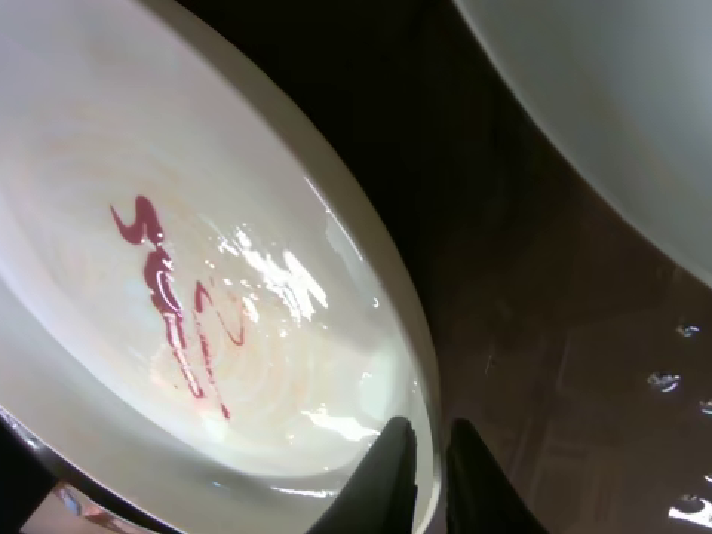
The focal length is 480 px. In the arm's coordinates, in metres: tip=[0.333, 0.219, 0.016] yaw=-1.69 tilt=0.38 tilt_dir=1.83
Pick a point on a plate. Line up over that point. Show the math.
Plate: pixel (192, 331)
Spot straight below the gripper: (461, 365)
Error right in the image: about -0.081 m
Error up in the image: about -0.012 m, after correcting for the viewing angle (in raw pixels, the point is above the landing spot)
Image right, in the arm's axes = (cos(yaw), sin(yaw)) = (cos(-1.69), sin(-1.69)) = (-0.119, -0.993)
Image up, in the arm's axes = (-sin(yaw), cos(yaw)) = (0.993, -0.119)
Move = error right * image right + error up * image up = -0.081 * (-0.119, -0.993) + (-0.012) * (0.993, -0.119) = (-0.002, 0.082) m
New position = tip + move = (0.333, 0.219) + (-0.002, 0.082) = (0.331, 0.301) m
Distance to move = sqrt((-0.002)^2 + 0.082^2) = 0.082 m
Lined up to begin with (within 0.02 m)? 0.082 >= 0.02, so no
